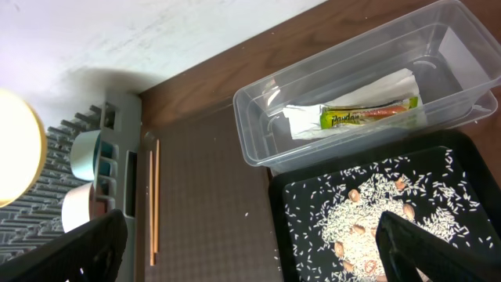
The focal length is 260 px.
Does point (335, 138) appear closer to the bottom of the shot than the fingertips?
no
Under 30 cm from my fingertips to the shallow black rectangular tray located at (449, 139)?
no
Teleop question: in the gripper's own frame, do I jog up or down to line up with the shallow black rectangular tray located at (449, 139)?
down
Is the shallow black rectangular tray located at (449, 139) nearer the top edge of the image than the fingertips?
yes
